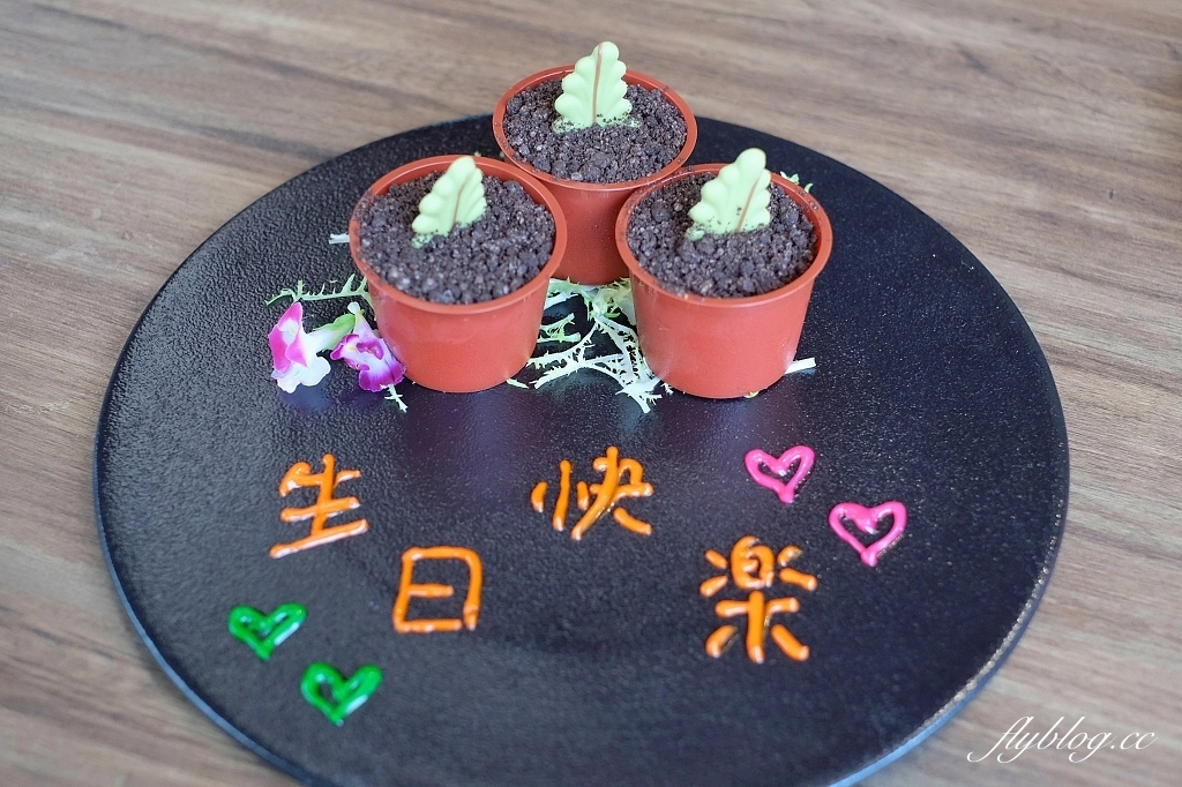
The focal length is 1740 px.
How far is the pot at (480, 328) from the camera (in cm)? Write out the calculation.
Edge pixels: (459, 154), (459, 393)
Real size: about 8.0 cm
Apparent size = 393 - 154 = 239 px
Depth = focal length * real size / apparent size = 1740 * 8.0 / 239 = 58.2 cm
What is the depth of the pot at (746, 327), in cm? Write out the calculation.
Edge pixels: (723, 163), (723, 398)
Real size: about 7.9 cm
Apparent size = 398 - 163 = 235 px
Depth = focal length * real size / apparent size = 1740 * 7.9 / 235 = 58.5 cm
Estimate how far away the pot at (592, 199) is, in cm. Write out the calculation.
Edge pixels: (573, 65), (573, 281)
Real size: about 7.7 cm
Apparent size = 281 - 65 = 216 px
Depth = focal length * real size / apparent size = 1740 * 7.7 / 216 = 62.0 cm
